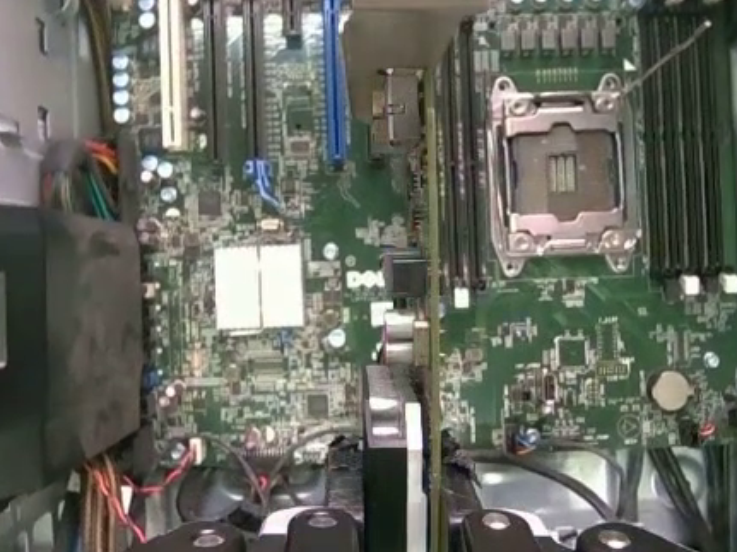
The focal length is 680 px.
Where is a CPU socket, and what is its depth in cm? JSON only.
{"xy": [561, 171], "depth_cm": 34.6}
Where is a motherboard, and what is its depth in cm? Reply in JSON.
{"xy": [577, 98], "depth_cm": 34.5}
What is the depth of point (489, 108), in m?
0.346
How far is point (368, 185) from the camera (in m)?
0.348
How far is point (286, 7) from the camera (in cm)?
34.6
